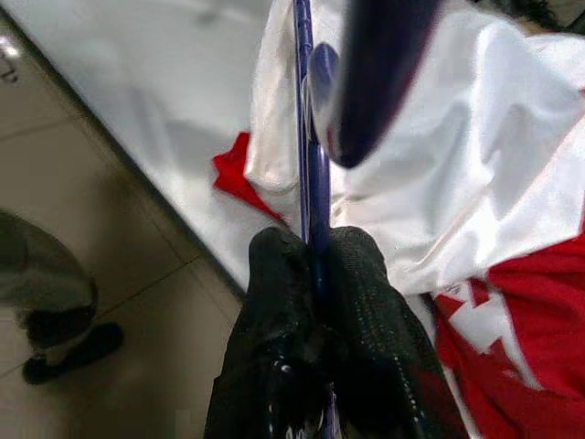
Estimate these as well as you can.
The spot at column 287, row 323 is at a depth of 6 centimetres.
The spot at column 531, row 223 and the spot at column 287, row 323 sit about 19 centimetres from each other.
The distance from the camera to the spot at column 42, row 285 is 43 centimetres.
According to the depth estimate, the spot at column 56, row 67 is 23 centimetres from the camera.
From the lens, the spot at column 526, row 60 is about 20 centimetres away.
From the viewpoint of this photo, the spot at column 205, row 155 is 24 centimetres away.
